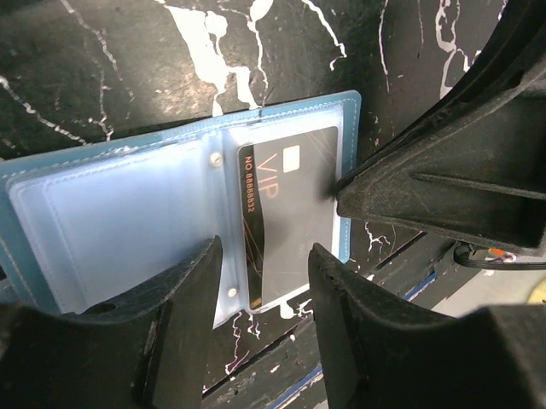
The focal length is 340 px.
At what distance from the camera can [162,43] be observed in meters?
0.11

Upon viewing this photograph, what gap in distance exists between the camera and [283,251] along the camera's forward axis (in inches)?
6.72

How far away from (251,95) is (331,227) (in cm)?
8.4

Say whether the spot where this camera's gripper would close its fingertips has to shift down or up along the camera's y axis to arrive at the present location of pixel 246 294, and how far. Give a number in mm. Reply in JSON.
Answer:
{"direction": "down", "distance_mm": 26}

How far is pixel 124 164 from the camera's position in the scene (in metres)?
0.12

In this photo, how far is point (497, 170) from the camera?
13.0 cm

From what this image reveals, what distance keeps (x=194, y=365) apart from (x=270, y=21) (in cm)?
12.4

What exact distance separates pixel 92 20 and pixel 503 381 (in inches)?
4.80

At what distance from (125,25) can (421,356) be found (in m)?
0.12

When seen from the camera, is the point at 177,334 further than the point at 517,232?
No

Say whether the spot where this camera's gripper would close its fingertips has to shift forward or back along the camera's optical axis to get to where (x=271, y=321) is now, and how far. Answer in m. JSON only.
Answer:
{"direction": "forward", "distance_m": 0.060}

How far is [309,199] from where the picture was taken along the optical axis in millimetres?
165

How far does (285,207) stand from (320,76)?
6.1cm

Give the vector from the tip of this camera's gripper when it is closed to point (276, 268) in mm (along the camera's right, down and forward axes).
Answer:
(7, 13, 24)

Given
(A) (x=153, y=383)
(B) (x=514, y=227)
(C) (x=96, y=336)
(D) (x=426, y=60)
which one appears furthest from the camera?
(D) (x=426, y=60)

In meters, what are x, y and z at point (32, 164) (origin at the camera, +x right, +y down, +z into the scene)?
(-0.074, -0.013, 0.104)

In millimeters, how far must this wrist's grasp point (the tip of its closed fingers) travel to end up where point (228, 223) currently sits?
19

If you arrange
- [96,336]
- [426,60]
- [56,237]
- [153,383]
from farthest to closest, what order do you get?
[426,60] > [56,237] > [153,383] > [96,336]

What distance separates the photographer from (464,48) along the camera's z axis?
19.5 cm

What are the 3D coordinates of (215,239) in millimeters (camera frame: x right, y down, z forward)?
(-22, 14, 145)

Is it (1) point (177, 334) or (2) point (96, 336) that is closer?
(2) point (96, 336)

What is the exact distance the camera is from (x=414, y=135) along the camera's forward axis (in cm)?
14.9

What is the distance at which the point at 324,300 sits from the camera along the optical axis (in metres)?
0.11

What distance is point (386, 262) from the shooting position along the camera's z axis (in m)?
0.26

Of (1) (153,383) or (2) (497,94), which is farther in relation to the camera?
(2) (497,94)

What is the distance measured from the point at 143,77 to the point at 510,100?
0.426 ft

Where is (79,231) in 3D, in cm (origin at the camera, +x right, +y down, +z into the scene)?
(-6.6, 0.9, 11.7)
